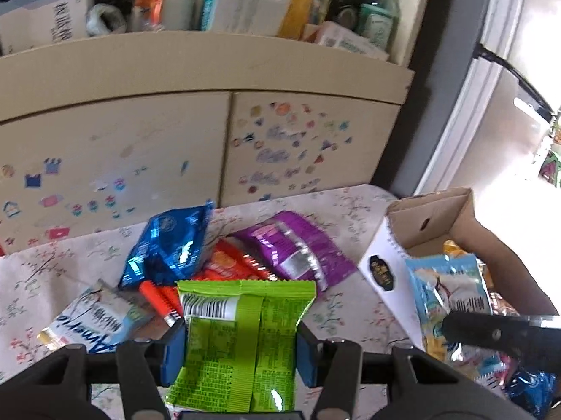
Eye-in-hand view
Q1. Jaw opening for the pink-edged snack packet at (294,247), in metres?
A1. I'd estimate 0.097 m.

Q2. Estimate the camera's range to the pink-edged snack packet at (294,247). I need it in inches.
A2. The pink-edged snack packet at (294,247) sits about 11.7 in away.

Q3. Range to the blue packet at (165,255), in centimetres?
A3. Looks like 25.6 cm.

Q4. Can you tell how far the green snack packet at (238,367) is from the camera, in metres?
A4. It's 0.129 m away.

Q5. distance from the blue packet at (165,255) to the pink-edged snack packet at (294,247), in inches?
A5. It's about 4.8 in.

